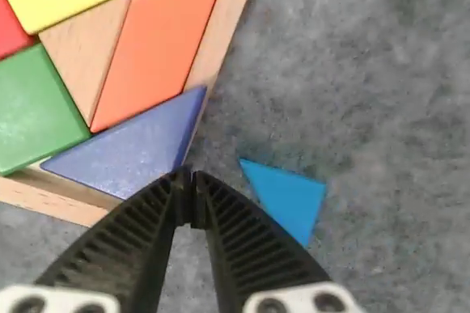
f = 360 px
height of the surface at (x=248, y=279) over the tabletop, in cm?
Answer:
6.4 centimeters
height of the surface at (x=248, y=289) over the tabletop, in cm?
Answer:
6.6 centimeters
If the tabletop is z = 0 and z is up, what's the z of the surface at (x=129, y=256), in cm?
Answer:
5.8 centimeters
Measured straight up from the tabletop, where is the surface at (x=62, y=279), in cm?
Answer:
6.5 centimeters
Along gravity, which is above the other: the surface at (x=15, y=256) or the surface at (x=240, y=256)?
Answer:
the surface at (x=240, y=256)
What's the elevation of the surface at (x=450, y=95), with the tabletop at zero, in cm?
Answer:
0.0 centimeters
